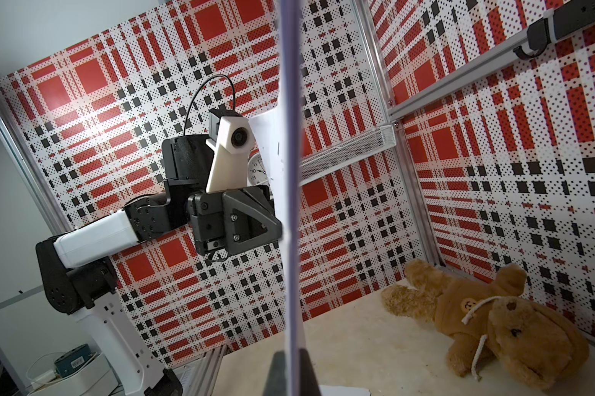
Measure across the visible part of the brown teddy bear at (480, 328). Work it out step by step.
Actual size ≈ 19.5 cm
Edges: (447, 364), (524, 283)
Apparent size = √((524 − 447)² + (364 − 283)²) = 112 px
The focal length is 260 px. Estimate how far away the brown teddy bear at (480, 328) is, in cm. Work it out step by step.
Depth = focal length × actual size / apparent size = 260 × 19.5 / 112 = 45.3 cm
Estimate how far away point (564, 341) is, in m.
0.358
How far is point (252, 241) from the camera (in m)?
0.274
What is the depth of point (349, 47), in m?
0.736
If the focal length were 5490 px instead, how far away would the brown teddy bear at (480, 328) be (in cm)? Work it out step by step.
Depth = focal length × actual size / apparent size = 5490 × 19.5 / 112 = 955.8 cm
